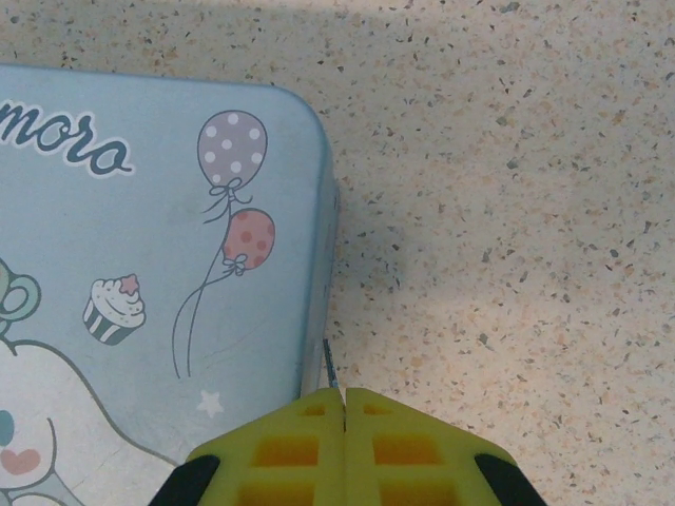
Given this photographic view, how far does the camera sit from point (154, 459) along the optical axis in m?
0.091

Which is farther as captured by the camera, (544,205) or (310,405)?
(544,205)

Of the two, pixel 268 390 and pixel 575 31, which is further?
pixel 575 31

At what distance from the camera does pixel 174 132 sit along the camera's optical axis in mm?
96

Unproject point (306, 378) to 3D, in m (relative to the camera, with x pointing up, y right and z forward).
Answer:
(-0.029, -0.008, 0.099)

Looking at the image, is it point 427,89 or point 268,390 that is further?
point 427,89

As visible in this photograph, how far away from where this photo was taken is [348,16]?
6.40 inches

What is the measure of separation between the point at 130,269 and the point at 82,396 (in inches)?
1.21

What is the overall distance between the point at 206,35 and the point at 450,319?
5.92 inches

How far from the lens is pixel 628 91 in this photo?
0.509ft

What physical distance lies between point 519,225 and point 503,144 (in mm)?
31

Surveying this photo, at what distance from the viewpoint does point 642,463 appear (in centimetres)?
15.5

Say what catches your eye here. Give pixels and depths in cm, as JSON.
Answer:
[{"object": "key", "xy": [331, 367], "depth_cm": 16.1}]

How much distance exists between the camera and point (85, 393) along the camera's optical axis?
0.302 feet

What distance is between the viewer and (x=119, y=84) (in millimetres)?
96

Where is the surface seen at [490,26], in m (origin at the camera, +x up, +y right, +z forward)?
(0.089, 0.059, 0.159)

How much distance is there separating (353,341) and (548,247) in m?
0.083

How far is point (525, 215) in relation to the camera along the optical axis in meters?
0.158
